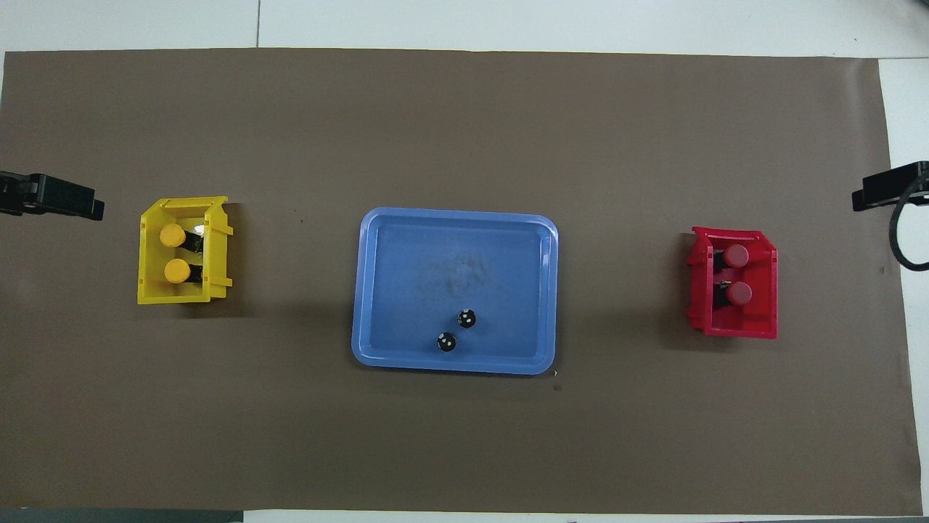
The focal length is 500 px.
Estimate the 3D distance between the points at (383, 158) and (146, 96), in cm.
44.1
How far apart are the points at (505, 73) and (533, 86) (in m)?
0.055
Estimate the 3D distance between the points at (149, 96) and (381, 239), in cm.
49.4
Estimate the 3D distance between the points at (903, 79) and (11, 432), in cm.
165.4
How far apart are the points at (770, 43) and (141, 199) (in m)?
1.162
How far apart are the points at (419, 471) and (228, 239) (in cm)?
50.4
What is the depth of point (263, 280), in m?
0.848
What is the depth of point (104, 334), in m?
0.844
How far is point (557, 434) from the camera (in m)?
0.821
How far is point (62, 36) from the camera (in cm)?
91.6
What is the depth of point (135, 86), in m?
0.890
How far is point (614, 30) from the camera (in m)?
0.907
